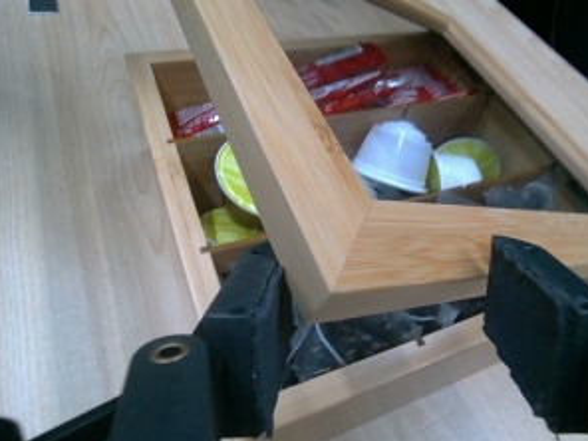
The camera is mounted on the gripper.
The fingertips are 14.2cm off the table.
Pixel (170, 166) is 7.5cm above the table.
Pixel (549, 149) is 8.0cm above the table.
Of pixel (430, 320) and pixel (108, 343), pixel (430, 320) is higher.
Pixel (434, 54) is 6.5cm above the table.
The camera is 23.4cm above the table.
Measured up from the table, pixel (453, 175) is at 6.4cm.
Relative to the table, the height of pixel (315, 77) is 6.7cm.
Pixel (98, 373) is 0.0cm above the table.
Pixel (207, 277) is 7.5cm above the table.
